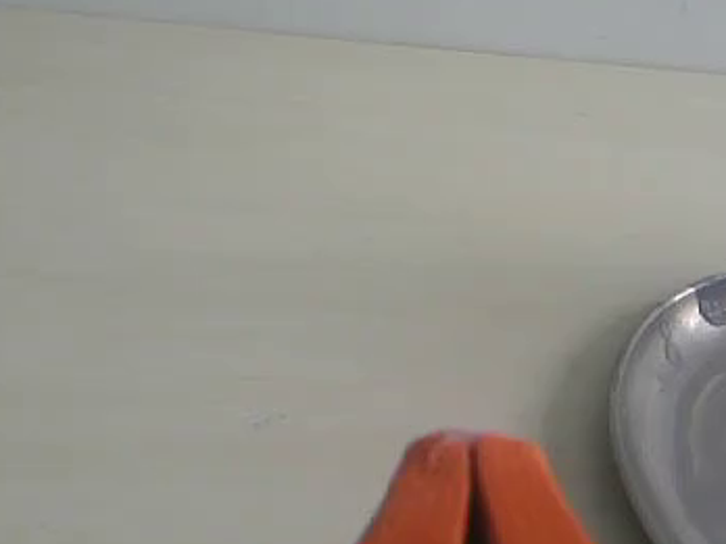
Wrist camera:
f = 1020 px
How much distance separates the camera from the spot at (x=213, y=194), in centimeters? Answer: About 49.6 cm from the camera.
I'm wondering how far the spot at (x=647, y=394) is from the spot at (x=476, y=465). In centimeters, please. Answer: Best guess: 29.9 cm.
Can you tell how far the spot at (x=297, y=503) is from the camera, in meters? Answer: It's about 0.345 m away.
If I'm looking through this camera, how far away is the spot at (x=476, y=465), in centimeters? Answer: 10.6 cm or so.
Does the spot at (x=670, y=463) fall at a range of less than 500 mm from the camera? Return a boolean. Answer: true
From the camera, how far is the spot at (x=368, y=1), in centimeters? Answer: Depth: 64.1 cm.
